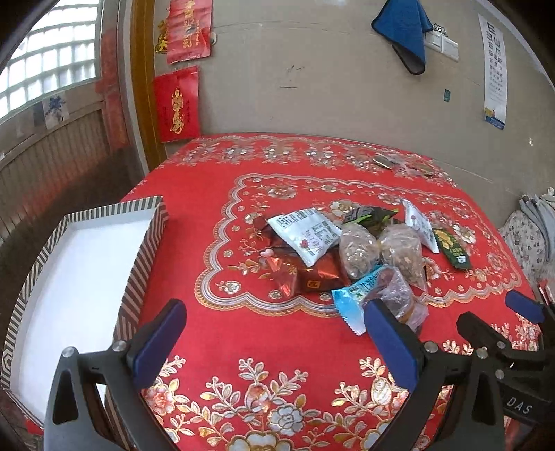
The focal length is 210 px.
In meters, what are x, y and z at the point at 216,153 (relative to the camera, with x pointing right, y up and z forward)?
(-0.143, 0.211, 0.485)

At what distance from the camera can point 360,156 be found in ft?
1.633

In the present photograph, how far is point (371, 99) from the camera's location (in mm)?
517

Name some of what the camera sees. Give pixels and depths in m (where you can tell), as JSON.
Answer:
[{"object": "red flowered tablecloth", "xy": [277, 398], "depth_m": 0.130}, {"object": "blue cloth", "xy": [406, 31]}]

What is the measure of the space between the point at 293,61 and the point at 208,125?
352 millimetres

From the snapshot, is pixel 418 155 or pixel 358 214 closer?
pixel 358 214

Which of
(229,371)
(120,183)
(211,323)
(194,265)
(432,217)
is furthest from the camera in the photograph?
(120,183)

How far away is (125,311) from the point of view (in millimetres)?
147

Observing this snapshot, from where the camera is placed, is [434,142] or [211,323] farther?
[434,142]

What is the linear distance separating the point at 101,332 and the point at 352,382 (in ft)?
0.802

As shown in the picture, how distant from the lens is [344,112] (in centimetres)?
56.2

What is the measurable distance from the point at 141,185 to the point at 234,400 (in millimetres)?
423

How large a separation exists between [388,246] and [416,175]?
0.390 metres

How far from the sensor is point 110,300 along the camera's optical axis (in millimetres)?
180

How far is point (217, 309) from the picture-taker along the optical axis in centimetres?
18.9

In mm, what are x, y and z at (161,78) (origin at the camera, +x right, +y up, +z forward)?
(-387, 546, 496)

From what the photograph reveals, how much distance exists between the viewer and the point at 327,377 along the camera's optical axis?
0.143 metres

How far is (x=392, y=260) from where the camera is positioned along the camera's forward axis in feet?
0.633
